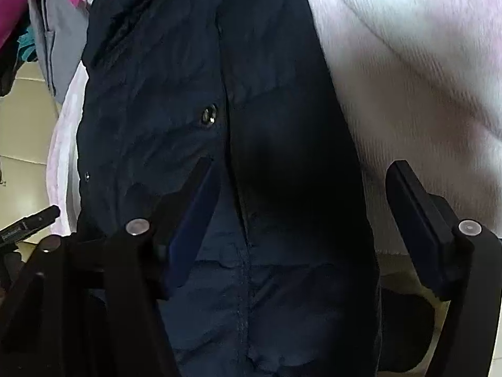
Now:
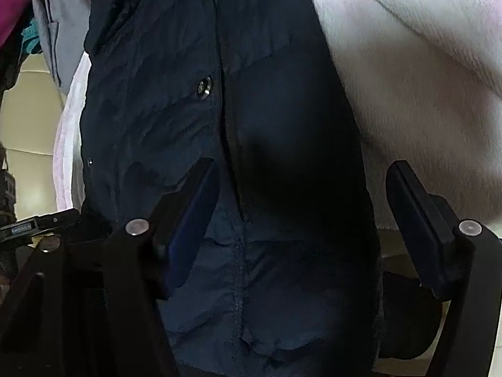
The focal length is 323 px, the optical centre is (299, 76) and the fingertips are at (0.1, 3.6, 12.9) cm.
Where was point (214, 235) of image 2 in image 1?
[219, 258]
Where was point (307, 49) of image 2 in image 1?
[312, 84]
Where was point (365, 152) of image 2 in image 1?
[365, 182]
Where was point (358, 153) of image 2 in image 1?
[359, 183]
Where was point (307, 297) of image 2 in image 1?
[311, 317]
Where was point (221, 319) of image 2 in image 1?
[227, 337]
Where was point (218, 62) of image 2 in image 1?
[223, 90]
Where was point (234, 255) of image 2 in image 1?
[238, 277]
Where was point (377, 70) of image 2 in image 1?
[379, 106]
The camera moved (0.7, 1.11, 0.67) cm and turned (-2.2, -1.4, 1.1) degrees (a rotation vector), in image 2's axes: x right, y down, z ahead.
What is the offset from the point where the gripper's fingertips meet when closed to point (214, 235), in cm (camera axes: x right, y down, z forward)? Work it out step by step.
Match in image 1: (219, 258)
Lens distortion: large, but it mostly cancels out here
Corrected for the turn = (219, 258) rotated by (2.2, 1.4, -1.1) degrees = (232, 242)
Parallax in x = 232 - 214 = 18 px
Pixels from centre = 232 - 299 = -67 px
Depth = (focal length × move right - pixels from centre × move ahead) / parallax = (323 × 0.7 - (-67) × 0.67) / 18 = (226.1 - (-44.89)) / 18 = 270.99 / 18 = 15.1 cm
Right of the camera ≈ -4.5 cm
Down from the camera ≈ 8.4 cm
Offset = (right, down, depth) - fingertips = (-4.5, 8.4, 15.1) - (0.1, 3.6, 12.9) = (-4.6, 4.8, 2.2) cm
Between the fingers? no
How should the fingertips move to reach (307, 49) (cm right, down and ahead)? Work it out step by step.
Match in image 1: (312, 84)
Lens distortion: small
Corrected for the turn = (312, 84) rotated by (2.2, 1.4, -1.1) degrees = (320, 71)
Parallax in y = 71 - 49 = 22 px
Pixels from centre = 71 - 76 = -5 px
Depth = (focal length × move down - pixels from centre × move ahead) / parallax = (323 × 1.11 - (-5) × 0.67) / 22 = (358.53 - (-3.35)) / 22 = 361.88 / 22 = 16.4 cm
Right of the camera = (x - centre x) × depth / focal length = (307 - 299) × 16.4 / 323 = 0.4 cm
Down from the camera = (y - centre y) × depth / focal length = (49 - 76) × 16.4 / 323 = -1.4 cm
Offset = (right, down, depth) - fingertips = (0.4, -1.4, 16.4) - (0.1, 3.6, 12.9) = (0.3, -5.0, 3.5) cm
Between the fingers? no
